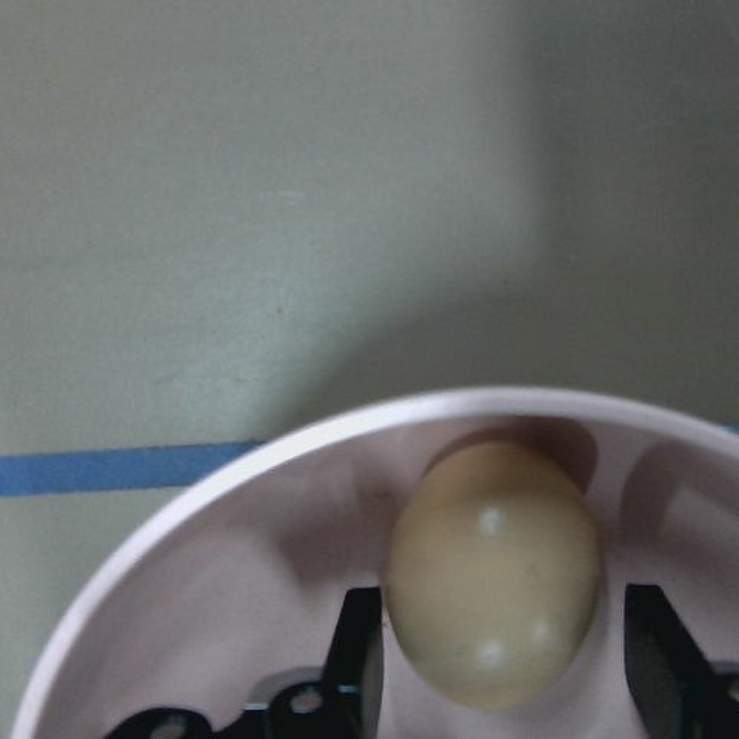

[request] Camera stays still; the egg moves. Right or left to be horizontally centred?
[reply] left
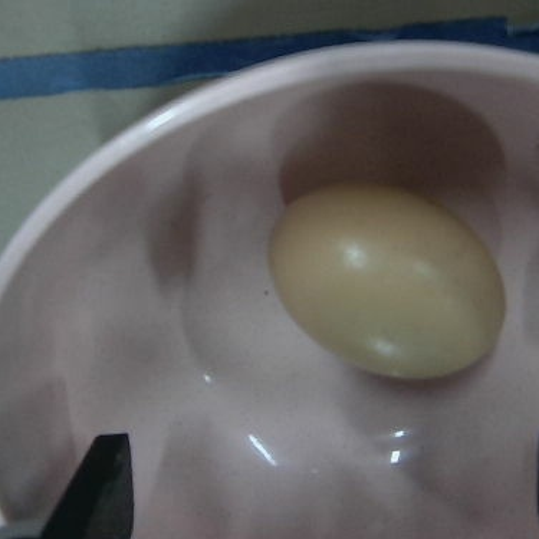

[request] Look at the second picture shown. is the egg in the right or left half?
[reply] right
